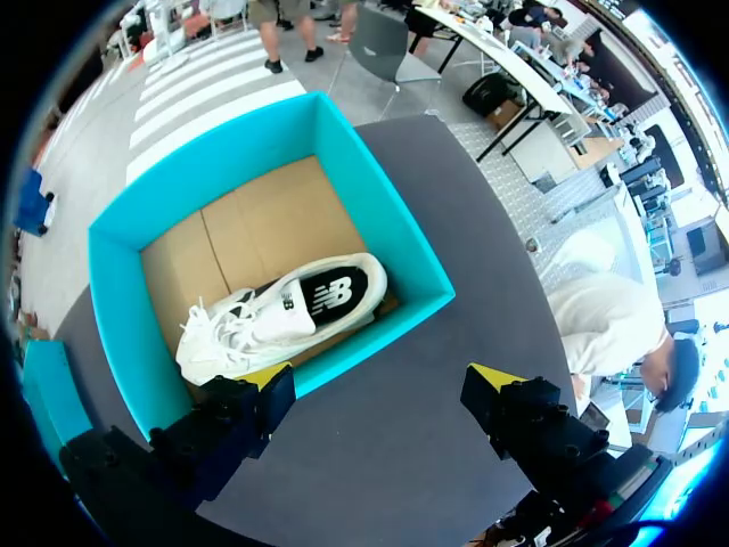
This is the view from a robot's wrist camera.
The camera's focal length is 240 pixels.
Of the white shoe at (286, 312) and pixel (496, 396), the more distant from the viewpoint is the white shoe at (286, 312).
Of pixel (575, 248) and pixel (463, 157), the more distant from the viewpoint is pixel (575, 248).
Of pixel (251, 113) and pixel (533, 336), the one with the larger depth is pixel (533, 336).
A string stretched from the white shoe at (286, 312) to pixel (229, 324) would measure 7 cm.
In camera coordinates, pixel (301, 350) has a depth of 22 cm.
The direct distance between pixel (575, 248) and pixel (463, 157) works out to 49 cm.
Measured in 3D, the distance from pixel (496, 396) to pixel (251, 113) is 34 cm.
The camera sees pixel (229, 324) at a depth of 21 cm.
